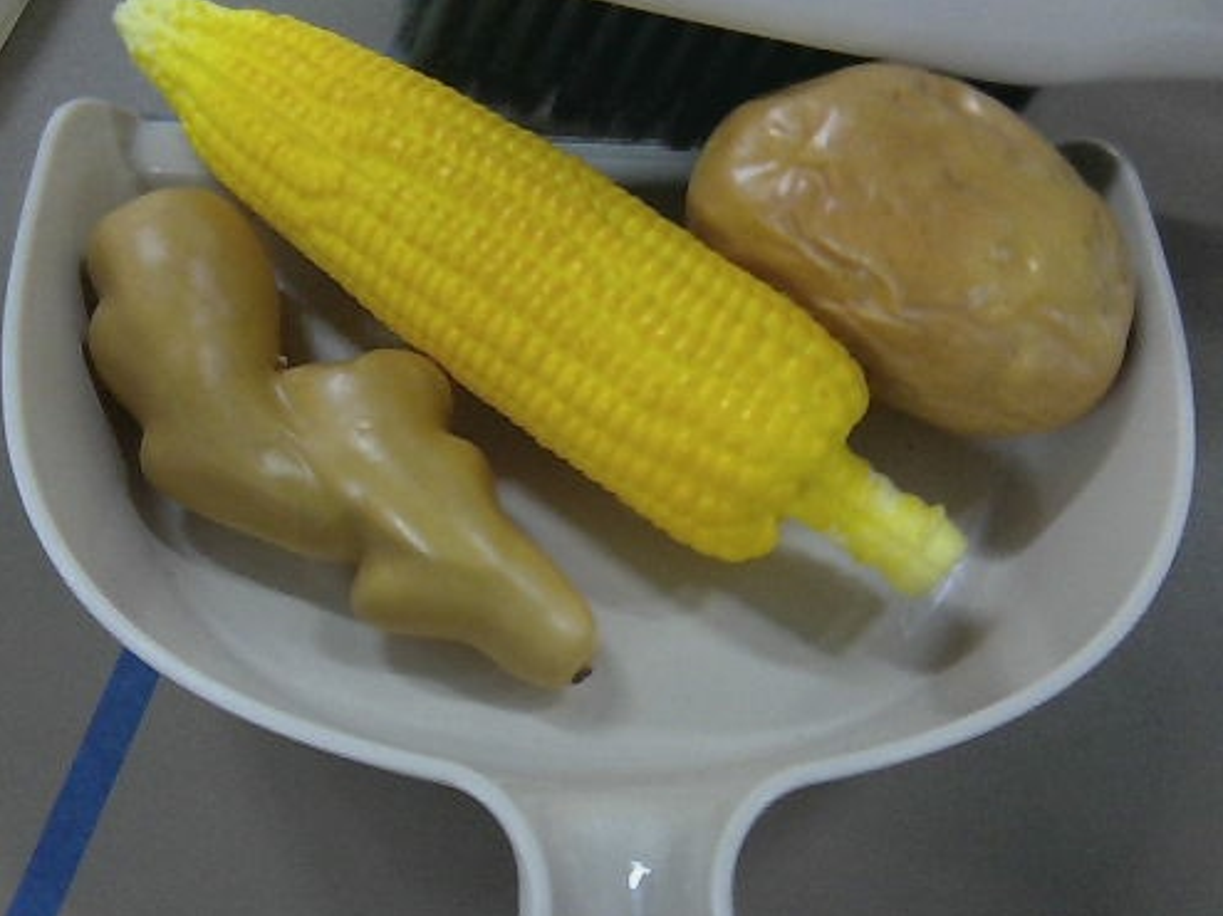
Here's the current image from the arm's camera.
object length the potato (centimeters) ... 7.9
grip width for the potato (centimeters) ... 4.9
